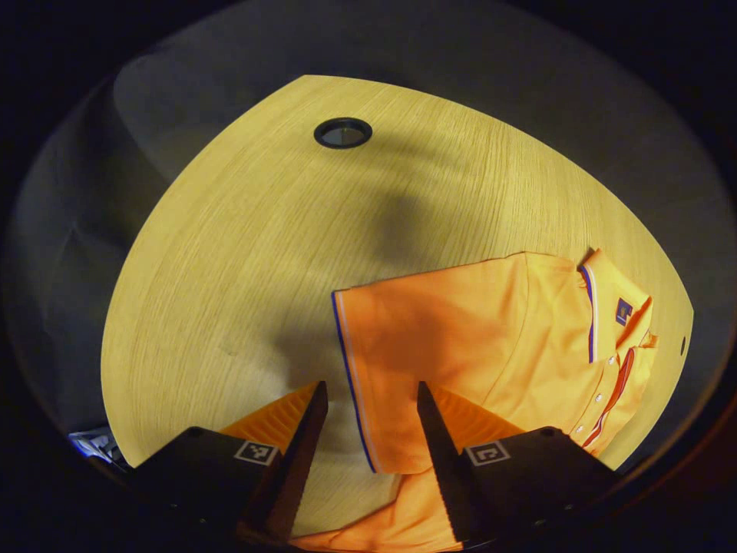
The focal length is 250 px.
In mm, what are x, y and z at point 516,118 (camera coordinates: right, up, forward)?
(183, 226, 203)

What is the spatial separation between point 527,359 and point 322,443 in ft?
0.562

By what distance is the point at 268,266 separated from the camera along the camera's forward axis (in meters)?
0.168

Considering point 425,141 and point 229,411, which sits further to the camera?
point 425,141

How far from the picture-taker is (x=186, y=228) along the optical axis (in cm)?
17.5

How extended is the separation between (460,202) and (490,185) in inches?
1.73

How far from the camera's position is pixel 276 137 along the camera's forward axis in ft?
0.649

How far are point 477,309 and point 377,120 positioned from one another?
222 mm

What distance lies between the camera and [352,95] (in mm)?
215

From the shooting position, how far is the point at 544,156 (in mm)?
206

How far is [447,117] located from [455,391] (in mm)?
300

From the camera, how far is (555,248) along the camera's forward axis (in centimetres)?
17.8

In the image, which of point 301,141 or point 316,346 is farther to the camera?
point 301,141

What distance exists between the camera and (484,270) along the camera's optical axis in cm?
17.0

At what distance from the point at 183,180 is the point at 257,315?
19.0 cm

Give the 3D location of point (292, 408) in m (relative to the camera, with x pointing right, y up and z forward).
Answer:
(-0.040, -0.078, 0.107)

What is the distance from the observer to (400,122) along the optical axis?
0.669 ft

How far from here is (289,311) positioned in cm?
16.2

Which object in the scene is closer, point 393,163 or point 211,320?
point 211,320

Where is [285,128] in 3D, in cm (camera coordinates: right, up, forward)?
(-8.5, 17.4, 20.1)

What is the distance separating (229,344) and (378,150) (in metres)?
0.219
